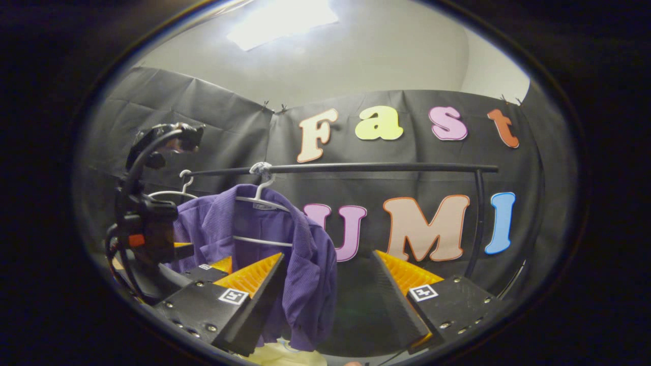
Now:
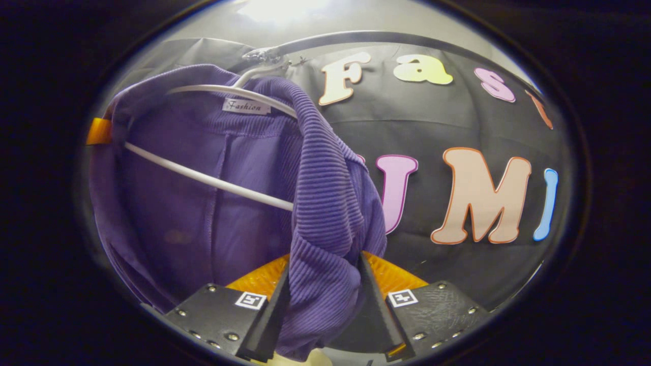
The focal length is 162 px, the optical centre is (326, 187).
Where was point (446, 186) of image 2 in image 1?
[387, 225]
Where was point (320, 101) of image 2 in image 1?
[298, 159]
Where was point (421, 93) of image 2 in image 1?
[374, 151]
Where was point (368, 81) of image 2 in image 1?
[335, 140]
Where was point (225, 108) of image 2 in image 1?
[253, 207]
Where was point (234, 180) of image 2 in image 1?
[262, 240]
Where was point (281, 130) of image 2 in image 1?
[278, 220]
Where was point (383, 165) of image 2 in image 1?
[343, 213]
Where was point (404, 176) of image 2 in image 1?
[357, 220]
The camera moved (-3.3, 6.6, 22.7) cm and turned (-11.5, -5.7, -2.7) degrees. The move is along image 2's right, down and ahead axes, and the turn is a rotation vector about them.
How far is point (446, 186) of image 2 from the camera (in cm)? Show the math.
In image 1: (387, 225)
Lens distortion: too large to triangulate
Estimated depth ~ 34.6 cm
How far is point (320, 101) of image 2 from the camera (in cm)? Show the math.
In image 1: (298, 159)
Lens distortion: too large to triangulate
Estimated depth ~ 62.0 cm
